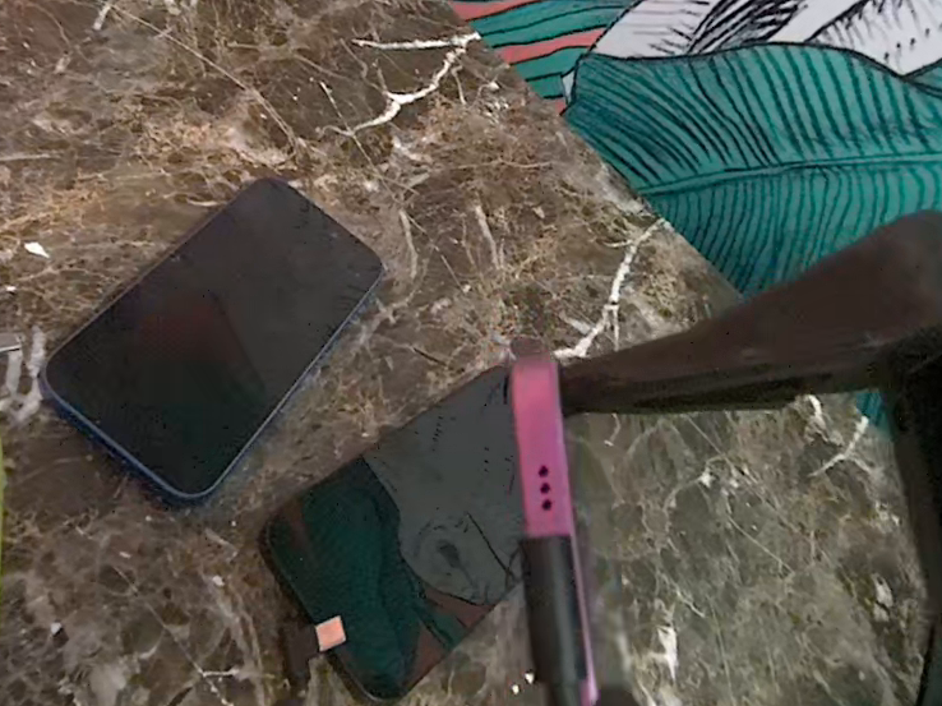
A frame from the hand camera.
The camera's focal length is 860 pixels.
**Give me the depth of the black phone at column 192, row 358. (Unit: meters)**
About 0.317 meters

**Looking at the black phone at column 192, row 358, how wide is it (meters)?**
About 0.071 meters

